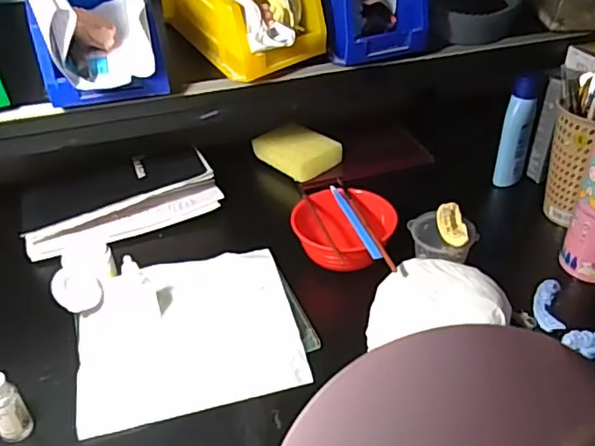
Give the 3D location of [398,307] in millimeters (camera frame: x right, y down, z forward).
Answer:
(93, 77, 510)

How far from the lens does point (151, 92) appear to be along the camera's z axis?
0.524 m

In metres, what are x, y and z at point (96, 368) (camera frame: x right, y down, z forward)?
(-0.171, 0.125, 0.504)

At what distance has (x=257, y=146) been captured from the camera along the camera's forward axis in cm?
77.7

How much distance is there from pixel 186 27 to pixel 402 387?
1.925ft

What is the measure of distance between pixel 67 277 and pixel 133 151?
0.805 ft

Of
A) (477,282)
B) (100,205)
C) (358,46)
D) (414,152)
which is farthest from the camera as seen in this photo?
(414,152)

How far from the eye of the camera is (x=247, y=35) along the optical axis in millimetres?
527

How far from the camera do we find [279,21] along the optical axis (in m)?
0.544

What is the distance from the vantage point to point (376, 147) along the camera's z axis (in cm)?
80.5

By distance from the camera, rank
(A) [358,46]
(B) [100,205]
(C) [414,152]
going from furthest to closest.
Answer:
(C) [414,152] → (B) [100,205] → (A) [358,46]

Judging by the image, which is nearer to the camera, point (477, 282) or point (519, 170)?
point (477, 282)

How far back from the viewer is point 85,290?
1.794 feet

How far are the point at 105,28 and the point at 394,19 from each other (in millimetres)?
298

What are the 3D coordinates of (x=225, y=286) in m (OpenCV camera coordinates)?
(-0.071, 0.064, 0.578)

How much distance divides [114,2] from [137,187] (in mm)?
204

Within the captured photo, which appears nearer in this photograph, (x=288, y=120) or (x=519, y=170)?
(x=519, y=170)

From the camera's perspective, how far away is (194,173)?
0.681 m

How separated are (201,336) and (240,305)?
47 mm

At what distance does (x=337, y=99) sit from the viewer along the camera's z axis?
833 millimetres

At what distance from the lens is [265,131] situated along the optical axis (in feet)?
2.596

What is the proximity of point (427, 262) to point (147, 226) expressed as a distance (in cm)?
32.3

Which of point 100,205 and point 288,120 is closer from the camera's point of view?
point 100,205
